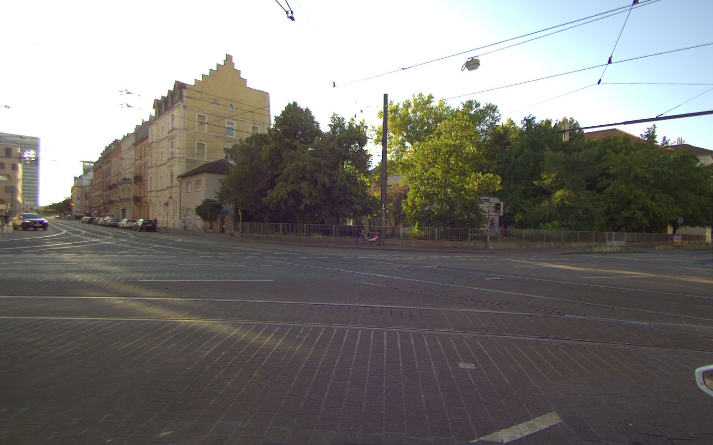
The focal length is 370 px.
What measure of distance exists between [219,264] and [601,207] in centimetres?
4194

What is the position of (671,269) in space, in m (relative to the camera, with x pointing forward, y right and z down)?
(13.99, 11.97, 1.64)

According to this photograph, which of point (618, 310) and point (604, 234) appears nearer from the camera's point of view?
point (618, 310)

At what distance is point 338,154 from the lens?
27.9 metres

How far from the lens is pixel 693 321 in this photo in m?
6.13

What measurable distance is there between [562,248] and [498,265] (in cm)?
1598

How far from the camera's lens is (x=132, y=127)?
79.5 metres

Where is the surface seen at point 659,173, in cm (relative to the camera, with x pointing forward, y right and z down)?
(3693, 3031, -504)

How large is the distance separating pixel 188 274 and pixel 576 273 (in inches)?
469

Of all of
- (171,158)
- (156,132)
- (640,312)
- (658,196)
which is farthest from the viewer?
(156,132)

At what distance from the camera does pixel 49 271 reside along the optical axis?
29.4 feet

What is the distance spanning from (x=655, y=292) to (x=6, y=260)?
17.2m

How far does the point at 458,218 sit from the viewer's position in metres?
25.6

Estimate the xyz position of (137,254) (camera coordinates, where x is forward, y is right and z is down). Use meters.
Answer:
(13.24, -8.02, 1.01)

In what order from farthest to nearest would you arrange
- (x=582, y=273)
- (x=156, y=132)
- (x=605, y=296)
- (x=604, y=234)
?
(x=156, y=132)
(x=604, y=234)
(x=582, y=273)
(x=605, y=296)

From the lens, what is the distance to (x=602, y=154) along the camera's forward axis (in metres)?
39.9

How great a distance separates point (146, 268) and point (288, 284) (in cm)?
456

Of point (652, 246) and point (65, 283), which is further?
point (652, 246)

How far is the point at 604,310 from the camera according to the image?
265 inches

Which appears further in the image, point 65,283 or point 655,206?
point 655,206

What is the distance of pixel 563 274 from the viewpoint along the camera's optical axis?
11.7m

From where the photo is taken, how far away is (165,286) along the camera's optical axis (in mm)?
7615

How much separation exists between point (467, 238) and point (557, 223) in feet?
37.5
